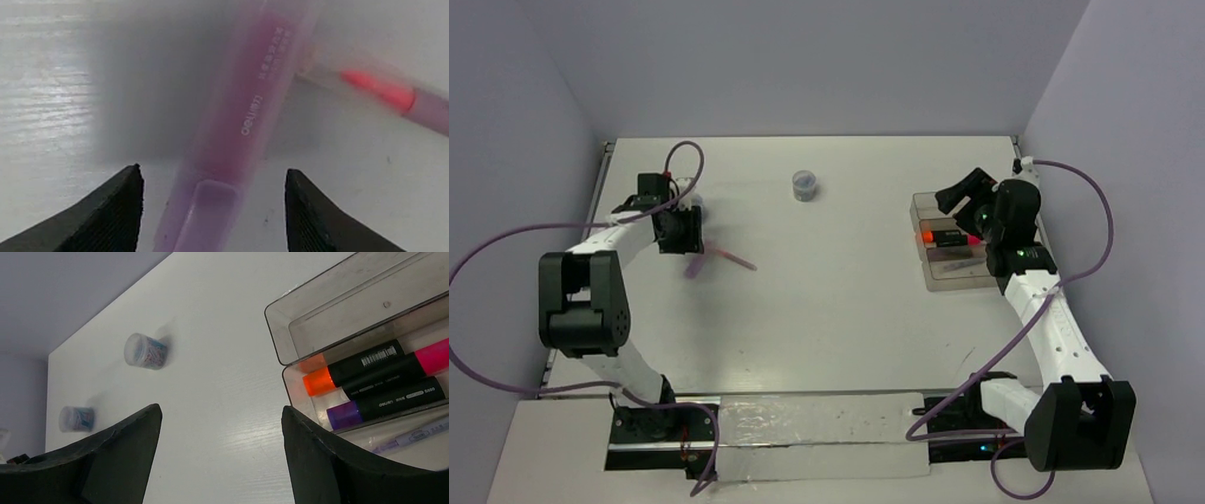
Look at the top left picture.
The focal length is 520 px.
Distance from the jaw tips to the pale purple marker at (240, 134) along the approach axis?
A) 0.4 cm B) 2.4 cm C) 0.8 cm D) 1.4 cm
B) 2.4 cm
